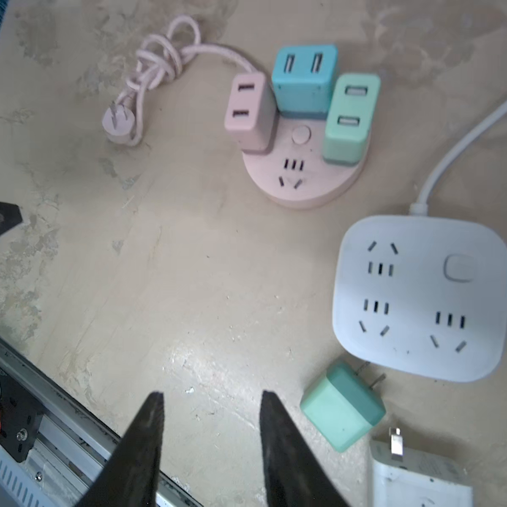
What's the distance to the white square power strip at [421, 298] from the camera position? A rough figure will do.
I'd say 0.19 m.
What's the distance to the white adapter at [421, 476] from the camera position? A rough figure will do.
I'd say 0.18 m.
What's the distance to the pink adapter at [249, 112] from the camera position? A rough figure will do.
I'd say 0.20 m.
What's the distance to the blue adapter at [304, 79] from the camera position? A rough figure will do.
I'd say 0.19 m.
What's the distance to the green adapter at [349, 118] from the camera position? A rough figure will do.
I'd say 0.18 m.
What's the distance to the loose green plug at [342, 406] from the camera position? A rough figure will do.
I'd say 0.20 m.
